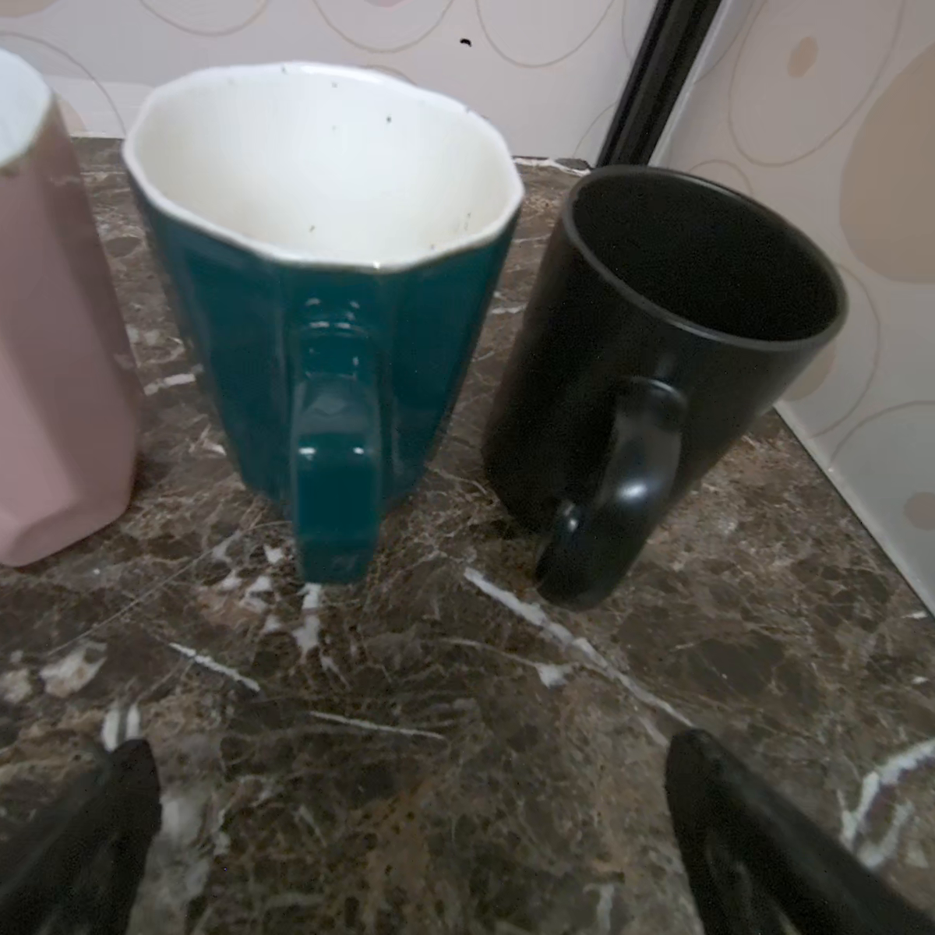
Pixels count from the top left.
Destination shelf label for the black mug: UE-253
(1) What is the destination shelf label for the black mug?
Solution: The destination shelf label for the black mug is UE-253.
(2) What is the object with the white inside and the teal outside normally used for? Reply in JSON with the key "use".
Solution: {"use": "holding drinks such as coffee or tea"}
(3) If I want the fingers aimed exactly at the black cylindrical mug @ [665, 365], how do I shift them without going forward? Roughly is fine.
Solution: right: 6 cm; up: 5 cm
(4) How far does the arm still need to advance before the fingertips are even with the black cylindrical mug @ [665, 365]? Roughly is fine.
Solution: 6 cm
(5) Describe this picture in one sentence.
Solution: A gripper's two dark fingers point toward a teal mug with a white inside, a black mug and a partly visible pink cup on a brown marbled counter.
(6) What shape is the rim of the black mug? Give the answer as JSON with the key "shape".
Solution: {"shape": "round"}
